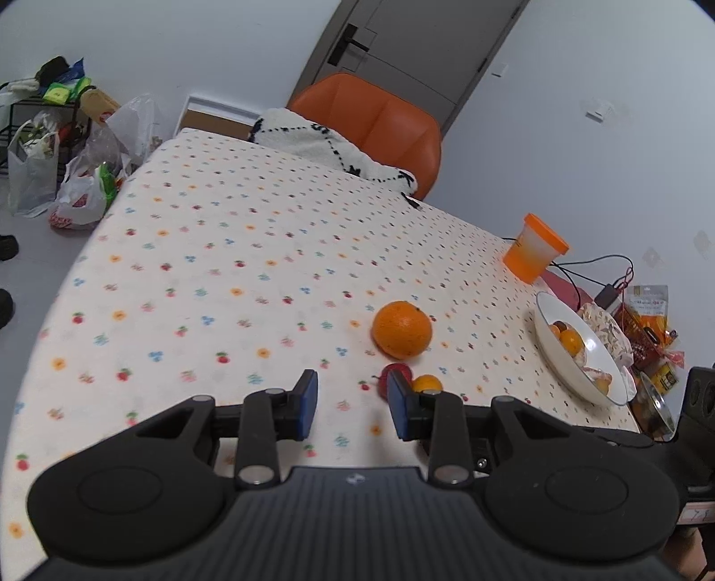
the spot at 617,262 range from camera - 0.84m
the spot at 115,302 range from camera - 0.16m
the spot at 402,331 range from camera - 0.22m
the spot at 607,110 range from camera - 0.84m
